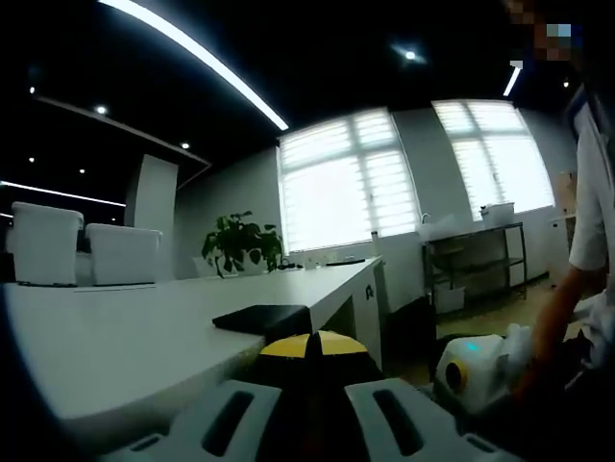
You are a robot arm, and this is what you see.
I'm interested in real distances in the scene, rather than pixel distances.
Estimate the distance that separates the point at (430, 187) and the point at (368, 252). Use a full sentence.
The distance of the point at (430, 187) from the point at (368, 252) is about 107 cm.

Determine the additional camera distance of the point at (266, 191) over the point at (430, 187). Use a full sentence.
Compared with the point at (430, 187), the point at (266, 191) is farther from the lens by 91 cm.

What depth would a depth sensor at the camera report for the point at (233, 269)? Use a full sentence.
The photo places the point at (233, 269) at a depth of 95 cm.

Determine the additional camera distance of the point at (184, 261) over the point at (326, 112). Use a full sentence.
How much farther the point at (184, 261) is than the point at (326, 112) from the camera: 77 cm.

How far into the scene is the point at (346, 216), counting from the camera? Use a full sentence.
The camera sees the point at (346, 216) at a depth of 246 cm.

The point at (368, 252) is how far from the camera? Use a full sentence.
The point at (368, 252) lies at roughly 224 cm from the camera.

